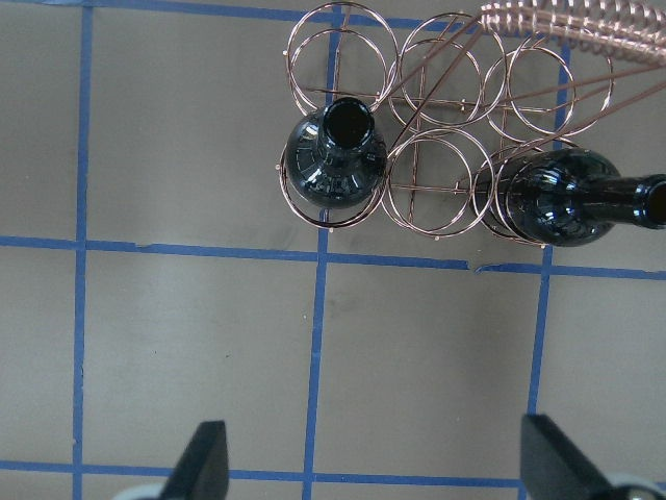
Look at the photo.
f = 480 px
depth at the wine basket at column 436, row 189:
0.49 m
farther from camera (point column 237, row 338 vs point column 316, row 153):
point column 237, row 338
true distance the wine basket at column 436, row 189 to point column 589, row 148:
0.17 m
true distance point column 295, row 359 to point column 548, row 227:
0.29 m
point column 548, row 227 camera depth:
0.34 m
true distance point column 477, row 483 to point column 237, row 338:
0.31 m
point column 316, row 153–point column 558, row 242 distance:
0.19 m
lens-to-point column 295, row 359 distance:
0.51 m
